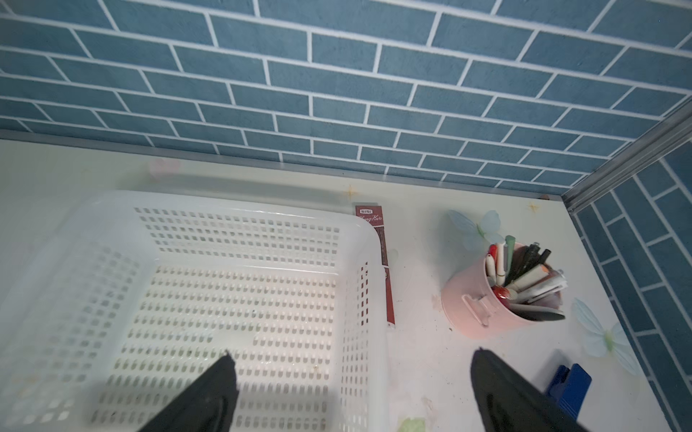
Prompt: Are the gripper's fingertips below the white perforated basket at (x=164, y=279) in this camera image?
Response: Yes.

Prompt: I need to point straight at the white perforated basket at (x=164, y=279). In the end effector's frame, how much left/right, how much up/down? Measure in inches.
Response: To line the gripper up with the white perforated basket at (x=164, y=279) in its own frame, it should move 10.3 inches to the left and 5.2 inches down.

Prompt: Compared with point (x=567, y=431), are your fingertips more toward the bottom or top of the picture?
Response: The fingertips are closer to the top edge than point (x=567, y=431).

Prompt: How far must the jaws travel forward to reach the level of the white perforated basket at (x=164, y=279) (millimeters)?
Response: The white perforated basket at (x=164, y=279) is 208 millimeters ahead.

